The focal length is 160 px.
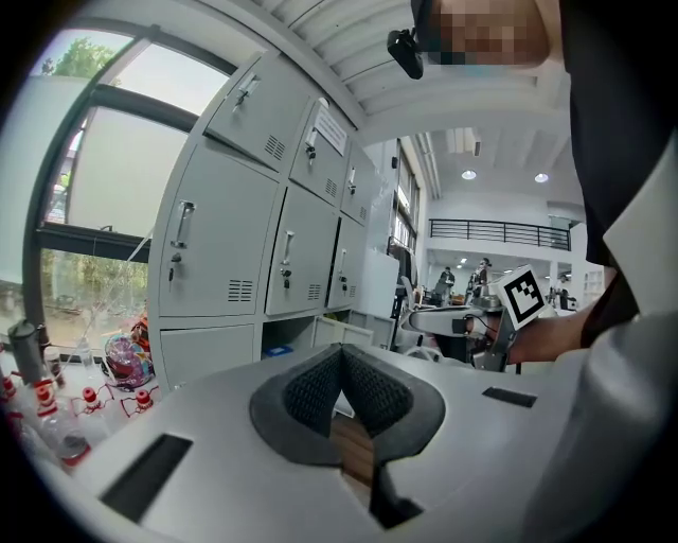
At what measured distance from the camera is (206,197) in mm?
309

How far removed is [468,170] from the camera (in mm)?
3224

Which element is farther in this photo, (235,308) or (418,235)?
(418,235)

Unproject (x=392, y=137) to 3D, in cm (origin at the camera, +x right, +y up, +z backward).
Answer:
(58.4, 143.5, -140.5)

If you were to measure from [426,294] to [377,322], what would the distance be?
159.70 inches

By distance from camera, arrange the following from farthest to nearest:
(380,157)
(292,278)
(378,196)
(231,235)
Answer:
(380,157), (378,196), (292,278), (231,235)

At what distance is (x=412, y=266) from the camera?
252.8cm

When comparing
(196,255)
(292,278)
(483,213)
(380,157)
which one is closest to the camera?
(196,255)

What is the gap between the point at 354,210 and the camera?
81.0 centimetres

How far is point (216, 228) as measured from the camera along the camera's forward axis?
1.129ft

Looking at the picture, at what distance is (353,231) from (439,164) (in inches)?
182.79

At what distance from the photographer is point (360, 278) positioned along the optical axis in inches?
36.67

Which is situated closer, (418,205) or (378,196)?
(378,196)

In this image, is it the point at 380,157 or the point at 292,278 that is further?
the point at 380,157

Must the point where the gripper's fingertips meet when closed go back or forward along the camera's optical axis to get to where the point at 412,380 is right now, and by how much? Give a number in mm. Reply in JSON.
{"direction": "back", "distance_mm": 46}

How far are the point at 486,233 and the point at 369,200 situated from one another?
4965 mm

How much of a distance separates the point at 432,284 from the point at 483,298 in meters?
5.090

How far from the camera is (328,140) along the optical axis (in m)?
0.594

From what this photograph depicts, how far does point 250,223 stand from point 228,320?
11.23 inches

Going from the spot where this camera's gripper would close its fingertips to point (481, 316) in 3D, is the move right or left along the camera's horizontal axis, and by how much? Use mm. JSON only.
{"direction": "right", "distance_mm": 183}

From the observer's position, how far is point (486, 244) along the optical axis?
3660 millimetres

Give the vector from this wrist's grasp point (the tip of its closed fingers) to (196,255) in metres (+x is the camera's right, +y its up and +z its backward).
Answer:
(-0.352, 0.087, -0.202)

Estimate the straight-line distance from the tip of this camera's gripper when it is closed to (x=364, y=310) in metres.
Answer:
0.906

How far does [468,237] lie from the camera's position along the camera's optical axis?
12.850 ft

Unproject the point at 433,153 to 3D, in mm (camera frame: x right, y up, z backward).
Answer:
(2361, 2885, -3123)

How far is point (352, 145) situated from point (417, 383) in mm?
985

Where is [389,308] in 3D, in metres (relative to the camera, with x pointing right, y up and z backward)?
(0.416, -0.322, -1.267)
